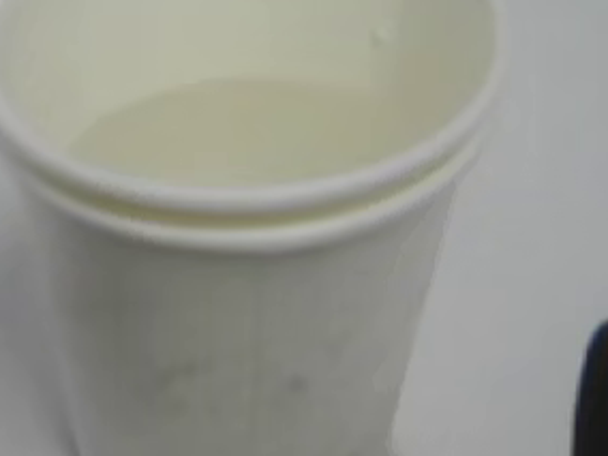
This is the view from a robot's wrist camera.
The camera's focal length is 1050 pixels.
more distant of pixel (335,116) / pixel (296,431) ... pixel (335,116)
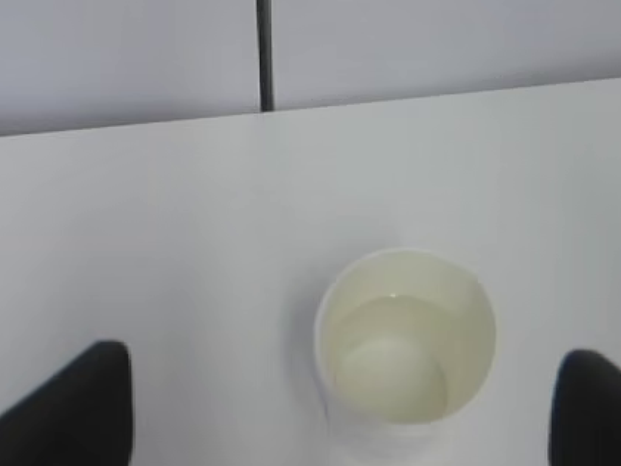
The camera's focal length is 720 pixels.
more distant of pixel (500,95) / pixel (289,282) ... pixel (500,95)
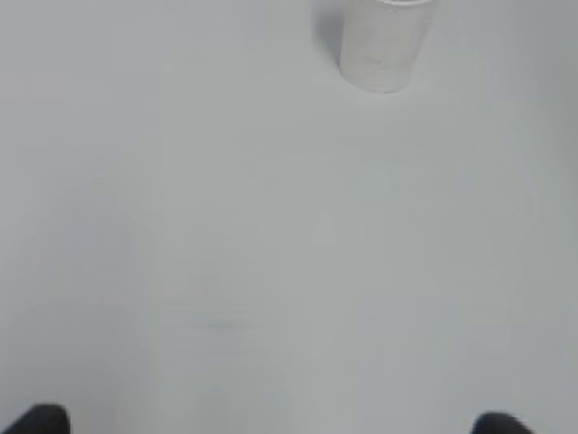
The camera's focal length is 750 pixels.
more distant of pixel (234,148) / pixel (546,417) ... pixel (234,148)
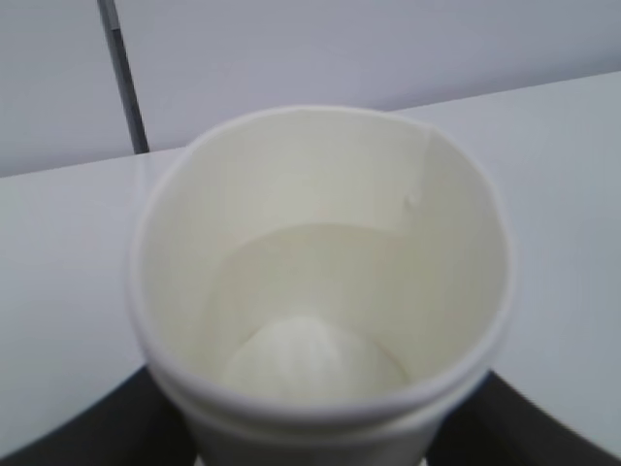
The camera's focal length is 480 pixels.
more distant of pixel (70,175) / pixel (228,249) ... pixel (70,175)
